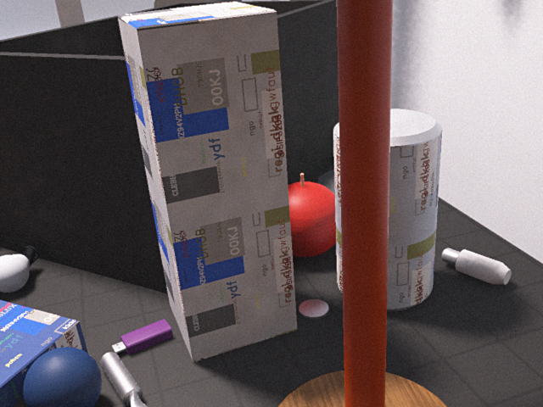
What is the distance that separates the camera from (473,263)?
39.3 centimetres

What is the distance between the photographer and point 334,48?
0.577 meters

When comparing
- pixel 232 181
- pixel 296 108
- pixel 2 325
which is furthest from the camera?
pixel 296 108

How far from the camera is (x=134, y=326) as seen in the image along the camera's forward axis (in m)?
0.377

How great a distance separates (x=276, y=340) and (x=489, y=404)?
12.8 centimetres

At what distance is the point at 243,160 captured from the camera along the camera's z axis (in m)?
0.301

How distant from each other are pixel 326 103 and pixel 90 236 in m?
0.279

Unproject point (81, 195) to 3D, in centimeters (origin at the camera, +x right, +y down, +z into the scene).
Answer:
(-13.9, -0.6, 41.1)

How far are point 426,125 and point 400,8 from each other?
810 millimetres

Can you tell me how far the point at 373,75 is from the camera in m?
0.188

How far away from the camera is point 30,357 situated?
314mm

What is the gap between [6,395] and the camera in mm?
299

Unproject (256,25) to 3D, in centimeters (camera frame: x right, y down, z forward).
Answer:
(-0.7, -8.8, 27.6)

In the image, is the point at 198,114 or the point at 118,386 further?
the point at 118,386

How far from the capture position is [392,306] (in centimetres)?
36.6

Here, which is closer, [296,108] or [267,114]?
[267,114]

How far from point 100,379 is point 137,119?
0.148 metres
